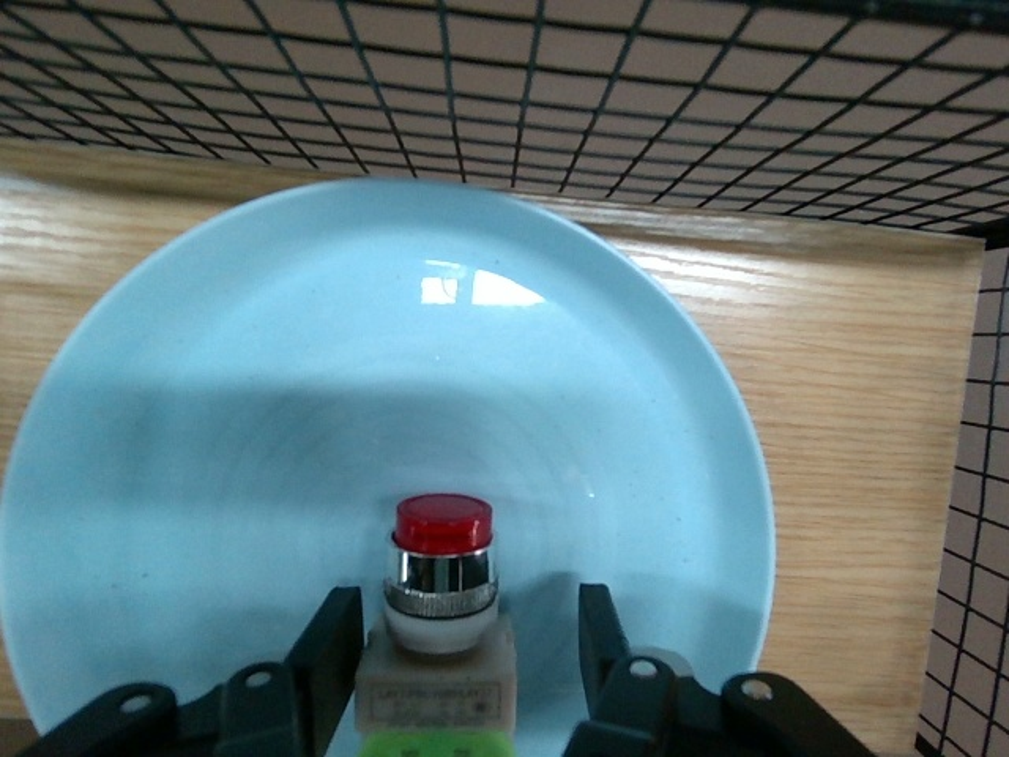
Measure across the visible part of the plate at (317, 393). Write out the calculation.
Real size: about 18.3 cm
Edge pixels: (14, 447), (768, 484)
Apparent size = sqrt((768 - 14)^2 + (484 - 447)^2) = 755 px
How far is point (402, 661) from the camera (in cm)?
14.3
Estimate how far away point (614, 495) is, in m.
0.173
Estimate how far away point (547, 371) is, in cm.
16.9
